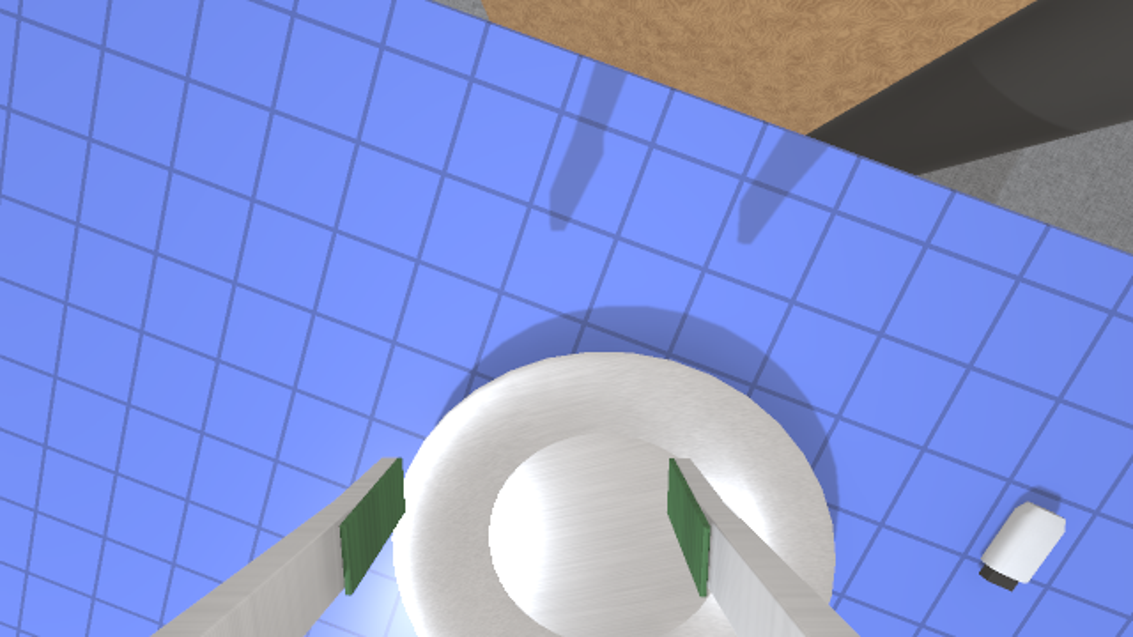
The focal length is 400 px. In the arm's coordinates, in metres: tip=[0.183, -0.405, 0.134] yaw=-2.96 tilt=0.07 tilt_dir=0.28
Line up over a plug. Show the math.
Plug: pixel (1022, 545)
Spot straight below the gripper: (557, 400)
Gap right in the image: about 0.236 m
Gap up in the image: about -0.071 m
Image right, in the arm's axes = (cos(yaw), sin(yaw)) = (cos(-2.96), sin(-2.96)) = (-0.984, -0.181)
Image up, in the arm's axes = (-sin(yaw), cos(yaw)) = (0.181, -0.984)
Move = gap right * image right + gap up * image up = 0.236 * (-0.984, -0.181) + (-0.071) * (0.181, -0.984) = (-0.245, 0.027) m
New position = tip + move = (0.183, -0.405) + (-0.245, 0.027) = (-0.062, -0.378) m
Distance to move = sqrt((-0.245)^2 + 0.027^2) = 0.246 m
Lined up to begin with (within 0.02 m)? 0.246 >= 0.02, so no
